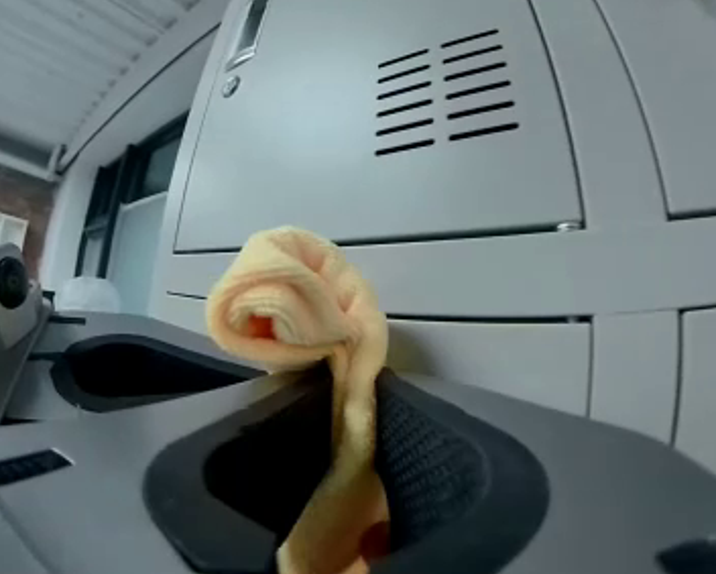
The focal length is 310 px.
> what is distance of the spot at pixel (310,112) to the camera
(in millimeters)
roughly 162 millimeters
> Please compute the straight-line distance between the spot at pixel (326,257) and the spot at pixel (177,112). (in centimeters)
roughly 245 centimeters
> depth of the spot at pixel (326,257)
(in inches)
roughly 4 inches
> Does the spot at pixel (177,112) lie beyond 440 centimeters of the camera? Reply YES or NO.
NO
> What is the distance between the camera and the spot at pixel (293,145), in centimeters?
roughly 17 centimeters
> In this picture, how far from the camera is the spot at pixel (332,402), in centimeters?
roughly 11 centimeters
